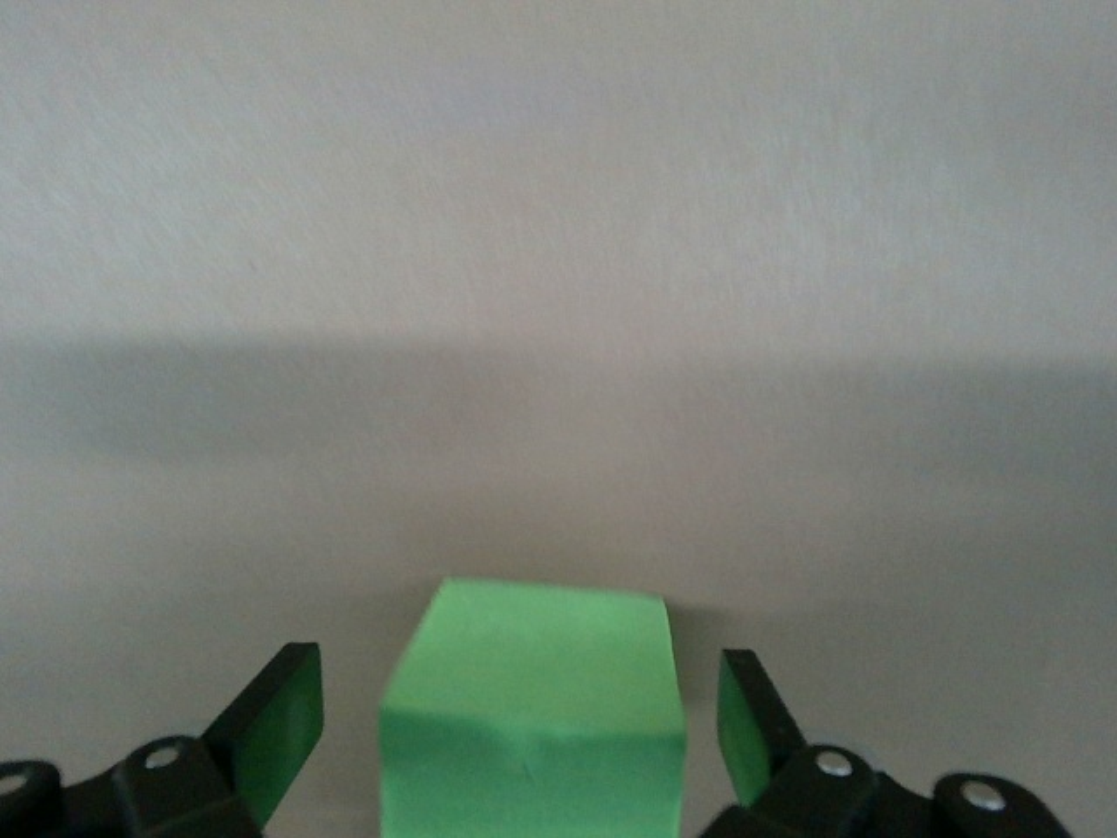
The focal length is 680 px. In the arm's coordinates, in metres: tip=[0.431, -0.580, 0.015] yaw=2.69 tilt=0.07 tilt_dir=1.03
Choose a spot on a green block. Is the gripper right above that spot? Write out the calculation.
Green block: at (527, 709)
Going straight down, the gripper lands at: (521, 682)
Error right in the picture ≈ 0.004 m
Error up in the picture ≈ 0.014 m (measured in the arm's xy plane; from this camera angle, the point appears below the landing spot)
Picture right, in the arm's axes = (cos(yaw), sin(yaw)) = (cos(2.69), sin(2.69)) = (-0.900, 0.436)
Picture up, in the arm's axes = (-sin(yaw), cos(yaw)) = (-0.436, -0.900)
Move = error right * picture right + error up * picture up = 0.004 * (-0.900, 0.436) + 0.014 * (-0.436, -0.900) = (-0.010, -0.011) m
Target = tip + move = (0.431, -0.580) + (-0.010, -0.011) = (0.421, -0.591) m
Distance to move = sqrt((-0.010)^2 + (-0.011)^2) = 0.015 m
Lined up (within 0.02 m)? 0.015 < 0.02, so yes
